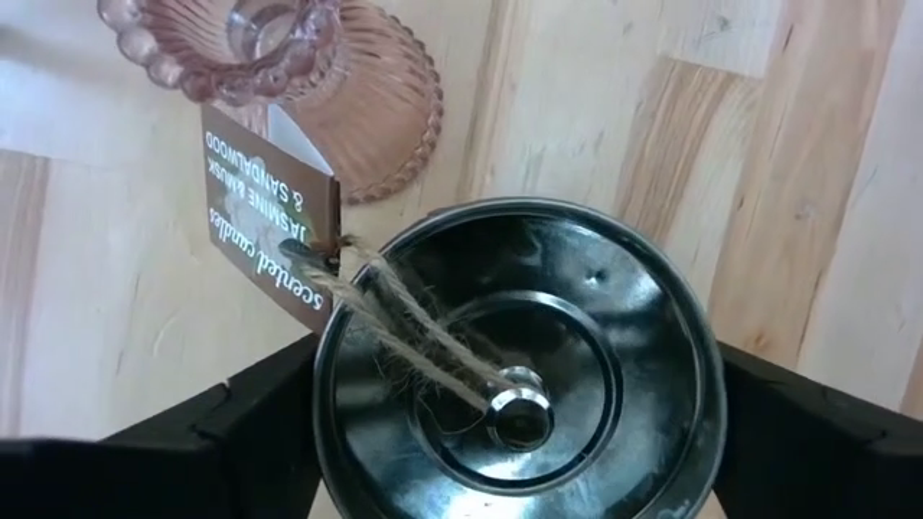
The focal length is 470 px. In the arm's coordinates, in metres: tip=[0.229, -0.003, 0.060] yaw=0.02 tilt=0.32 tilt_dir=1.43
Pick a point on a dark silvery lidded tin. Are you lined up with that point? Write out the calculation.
Dark silvery lidded tin: pixel (519, 359)
Going straight down, the gripper lands at: (508, 345)
Error right in the picture ≈ -0.001 m
Error up in the picture ≈ 0.002 m
Picture right, in the arm's axes = (cos(yaw), sin(yaw)) = (cos(0.02), sin(0.02)) = (1.000, 0.020)
Picture up, in the arm's axes = (-sin(yaw), cos(yaw)) = (-0.020, 1.000)
Move = error right * picture right + error up * picture up = -0.001 * (1.000, 0.020) + 0.002 * (-0.020, 1.000) = (-0.001, 0.002) m
Target = tip + move = (0.229, -0.003) + (-0.001, 0.002) = (0.228, -0.001) m
Length of the move = sqrt((-0.001)^2 + 0.002^2) = 0.002 m
Lined up (within 0.02 m)? 0.002 < 0.02, so yes
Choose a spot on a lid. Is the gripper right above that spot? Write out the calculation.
Lid: pixel (335, 378)
Going straight down, the gripper lands at: (508, 345)
Error right in the picture ≈ -0.034 m
Error up in the picture ≈ 0.000 m
Picture right, in the arm's axes = (cos(yaw), sin(yaw)) = (cos(0.02), sin(0.02)) = (1.000, 0.020)
Picture up, in the arm's axes = (-sin(yaw), cos(yaw)) = (-0.020, 1.000)
Move = error right * picture right + error up * picture up = -0.034 * (1.000, 0.020) + 0.000 * (-0.020, 1.000) = (-0.034, -0.001) m
Target = tip + move = (0.229, -0.003) + (-0.034, -0.001) = (0.195, -0.004) m
Length of the move = sqrt((-0.034)^2 + (-0.001)^2) = 0.034 m
Lined up (within 0.02 m)? 0.034 >= 0.02, so no
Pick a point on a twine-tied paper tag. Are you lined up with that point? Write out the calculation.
Twine-tied paper tag: pixel (267, 216)
Going straight down, the gripper lands at: (508, 345)
Error right in the picture ≈ -0.051 m
Error up in the picture ≈ 0.029 m
Picture right, in the arm's axes = (cos(yaw), sin(yaw)) = (cos(0.02), sin(0.02)) = (1.000, 0.020)
Picture up, in the arm's axes = (-sin(yaw), cos(yaw)) = (-0.020, 1.000)
Move = error right * picture right + error up * picture up = -0.051 * (1.000, 0.020) + 0.029 * (-0.020, 1.000) = (-0.052, 0.028) m
Target = tip + move = (0.229, -0.003) + (-0.052, 0.028) = (0.177, 0.025) m
Length of the move = sqrt((-0.052)^2 + 0.028^2) = 0.059 m
Lined up (within 0.02 m)? 0.059 >= 0.02, so no
